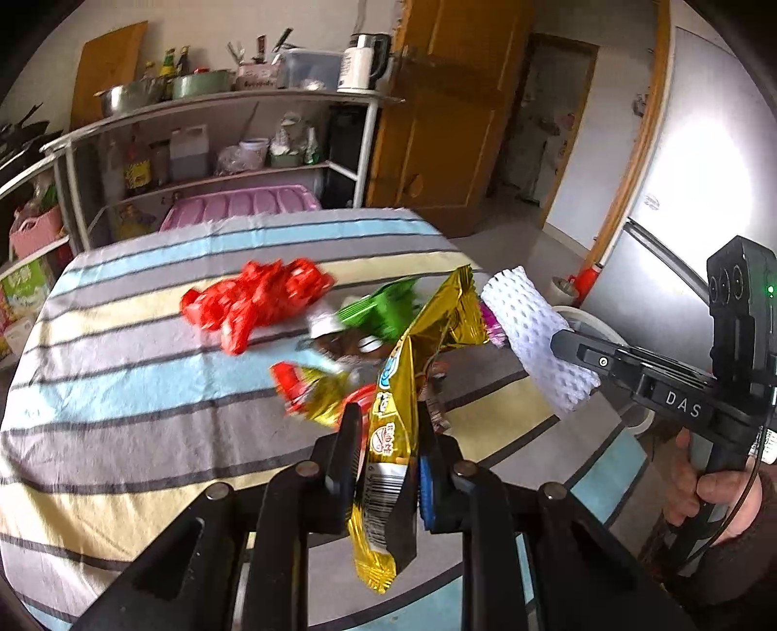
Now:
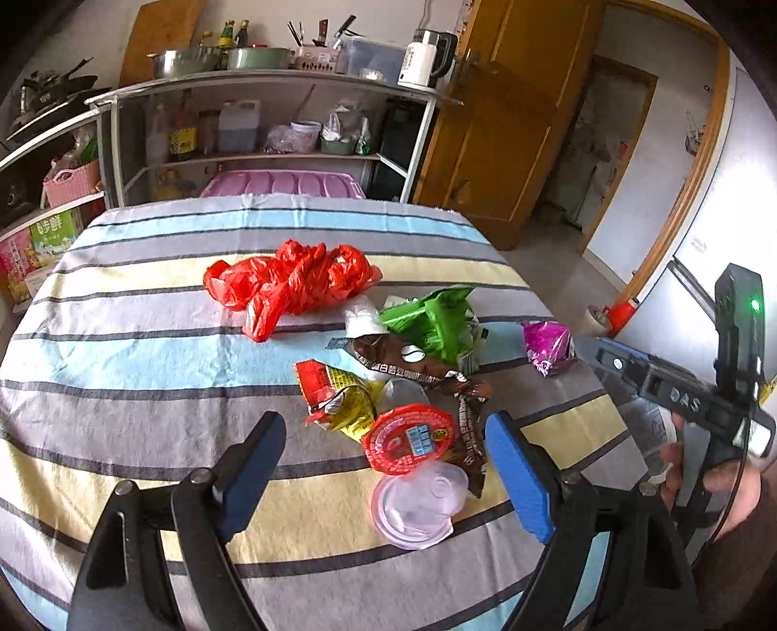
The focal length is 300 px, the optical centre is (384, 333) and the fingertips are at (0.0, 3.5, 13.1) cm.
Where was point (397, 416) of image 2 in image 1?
[360, 396]
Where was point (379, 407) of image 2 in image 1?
[346, 393]
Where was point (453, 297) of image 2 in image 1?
[400, 289]
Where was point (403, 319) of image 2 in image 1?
[359, 315]
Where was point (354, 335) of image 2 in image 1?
[317, 335]
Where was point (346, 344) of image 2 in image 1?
[311, 344]
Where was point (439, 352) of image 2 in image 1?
[394, 339]
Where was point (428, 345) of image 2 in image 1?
[385, 335]
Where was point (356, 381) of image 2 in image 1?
[324, 374]
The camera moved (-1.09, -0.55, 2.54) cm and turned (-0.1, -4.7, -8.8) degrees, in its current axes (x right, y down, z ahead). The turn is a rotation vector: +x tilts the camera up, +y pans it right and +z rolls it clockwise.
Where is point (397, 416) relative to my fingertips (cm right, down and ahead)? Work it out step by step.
Same point in image 1: (360, 396)
Lens distortion: small
With the camera's turn undone = (360, 396) rotated by (0.1, 4.7, 8.8) degrees = (375, 393)
Disparity in y = 393 − 416 = -23 px
Pixels from centre = 393 − 333 = 60 px
Depth = (focal length × move down − pixels from centre × move ahead) ÷ disparity = (300 × (-0.55) − 60 × 2.54) ÷ (-23) = (-165 − 152.4) ÷ (-23) = -317.4 ÷ (-23) = 13.8 cm
Right of the camera = (x − centre x) × depth ÷ focal length = (397 − 384) × 13.8 ÷ 300 = 0.6 cm
Down from the camera = (y − centre y) × depth ÷ focal length = (416 − 333) × 13.8 ÷ 300 = 3.8 cm
From the fingertips = (right, down, depth) − fingertips = (0.6, 3.8, 13.8) − (0.0, 3.5, 13.1) = (0.6, 0.3, 0.7) cm
Between the fingers? maybe
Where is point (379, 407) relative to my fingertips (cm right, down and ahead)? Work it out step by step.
Same point in image 1: (346, 393)
Lens distortion: small
With the camera's turn undone = (346, 393) rotated by (0.1, 4.7, 8.8) degrees = (362, 387)
Disparity in y = 387 − 407 = -20 px
Pixels from centre = 387 − 333 = 54 px
Depth = (focal length × move down − pixels from centre × move ahead) ÷ disparity = (300 × (-0.55) − 54 × 2.54) ÷ (-20) = (-165 − 137.16) ÷ (-20) = -302.16 ÷ (-20) = 15.1 cm
Right of the camera = (x − centre x) × depth ÷ focal length = (379 − 384) × 15.1 ÷ 300 = -0.3 cm
Down from the camera = (y − centre y) × depth ÷ focal length = (407 − 333) × 15.1 ÷ 300 = 3.7 cm
From the fingertips = (right, down, depth) − fingertips = (-0.3, 3.7, 15.1) − (0.0, 3.5, 13.1) = (-0.3, 0.2, 2.0) cm
Between the fingers? no
